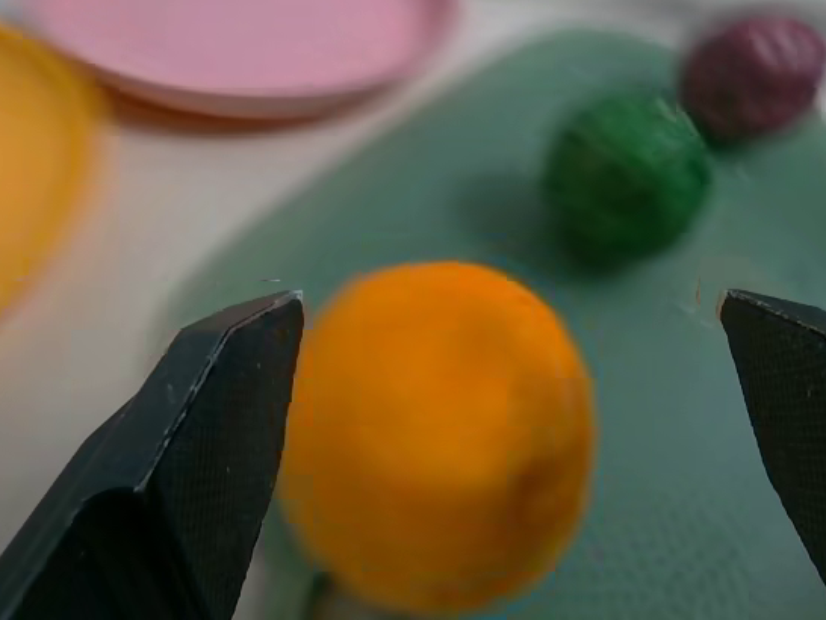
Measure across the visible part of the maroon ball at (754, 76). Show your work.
True span ≈ 4.8 cm
Opposite edges: (737, 22), (771, 130)
Apparent span = √((771 − 737)² + (130 − 22)²) = 113 px
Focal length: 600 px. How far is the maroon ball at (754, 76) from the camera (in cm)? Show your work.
Depth = focal length × true span / apparent span = 600 × 4.8 / 113 = 25.5 cm
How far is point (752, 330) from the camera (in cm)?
9.1
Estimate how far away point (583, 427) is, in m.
0.12
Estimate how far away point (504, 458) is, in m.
0.11
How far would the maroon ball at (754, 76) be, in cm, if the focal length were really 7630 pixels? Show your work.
Depth = focal length × true span / apparent span = 7630 × 4.8 / 113 = 324.1 cm
